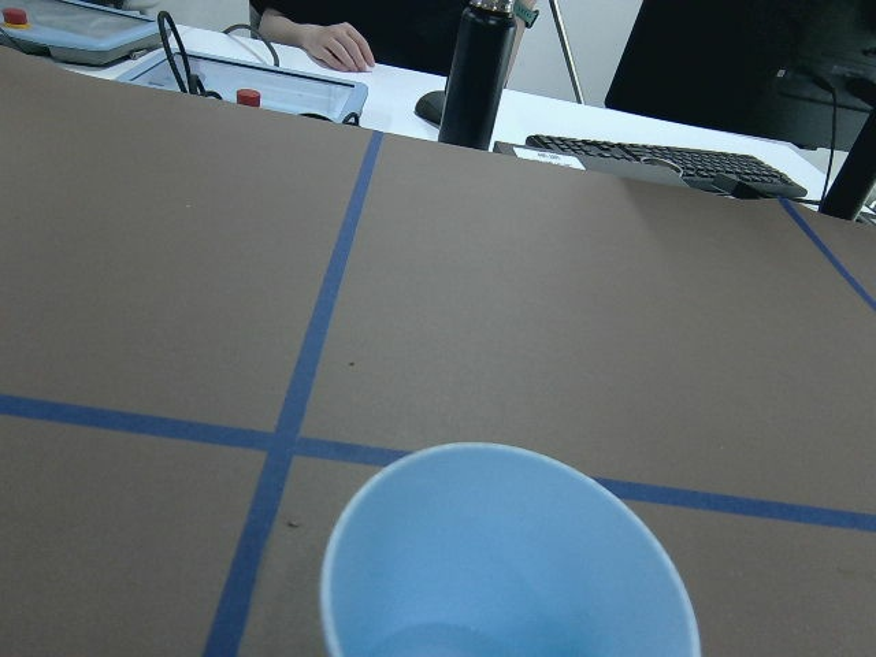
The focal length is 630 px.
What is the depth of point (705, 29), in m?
0.640
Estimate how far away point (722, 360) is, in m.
0.374
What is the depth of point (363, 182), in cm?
48.3
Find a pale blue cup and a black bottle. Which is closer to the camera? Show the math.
Pale blue cup: pixel (475, 548), depth ≈ 17.3 cm
Black bottle: pixel (485, 41), depth ≈ 75.3 cm
Depths: 17.3 < 75.3
Closer: pale blue cup
